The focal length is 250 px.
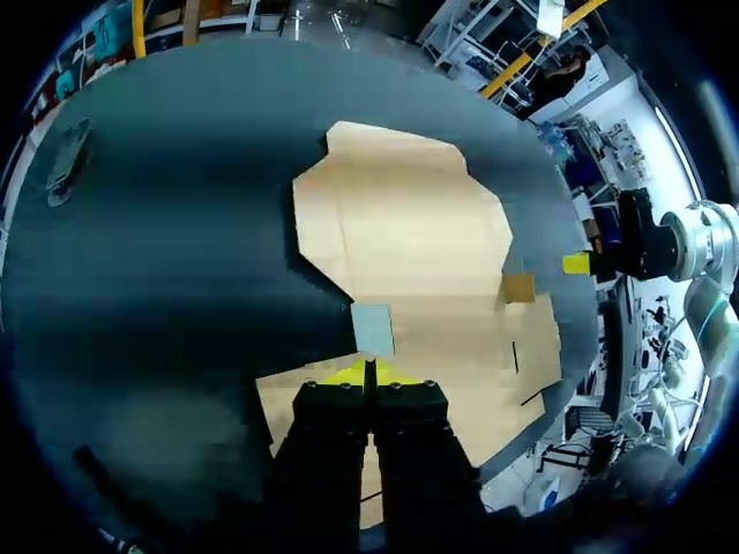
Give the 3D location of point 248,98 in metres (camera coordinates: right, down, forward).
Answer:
(-0.133, -0.187, 0.190)

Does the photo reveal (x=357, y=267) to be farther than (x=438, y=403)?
Yes

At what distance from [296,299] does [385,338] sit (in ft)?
0.246

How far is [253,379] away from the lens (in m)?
0.143

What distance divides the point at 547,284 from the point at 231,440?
1.450ft

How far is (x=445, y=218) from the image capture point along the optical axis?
0.805 feet

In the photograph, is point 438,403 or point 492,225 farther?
point 492,225

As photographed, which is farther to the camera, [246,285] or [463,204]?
[463,204]

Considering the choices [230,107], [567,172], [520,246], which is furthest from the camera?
[567,172]

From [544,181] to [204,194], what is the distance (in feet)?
1.983

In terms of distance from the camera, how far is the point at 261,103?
0.639 ft

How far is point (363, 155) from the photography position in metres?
0.221

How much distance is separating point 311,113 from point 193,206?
15.3cm

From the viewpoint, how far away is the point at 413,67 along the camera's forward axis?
1.095 feet

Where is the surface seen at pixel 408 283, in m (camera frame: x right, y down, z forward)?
(0.031, 0.010, 0.208)

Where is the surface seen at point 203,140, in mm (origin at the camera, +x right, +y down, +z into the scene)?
(-156, -122, 162)

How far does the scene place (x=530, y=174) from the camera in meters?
0.391

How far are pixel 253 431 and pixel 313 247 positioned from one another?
0.146m

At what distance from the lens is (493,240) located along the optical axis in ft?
0.893

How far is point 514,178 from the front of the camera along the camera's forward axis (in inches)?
13.74

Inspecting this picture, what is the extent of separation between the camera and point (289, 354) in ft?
0.519

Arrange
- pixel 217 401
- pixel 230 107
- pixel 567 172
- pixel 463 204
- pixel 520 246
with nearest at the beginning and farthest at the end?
pixel 217 401, pixel 230 107, pixel 463 204, pixel 520 246, pixel 567 172

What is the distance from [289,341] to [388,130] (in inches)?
9.35
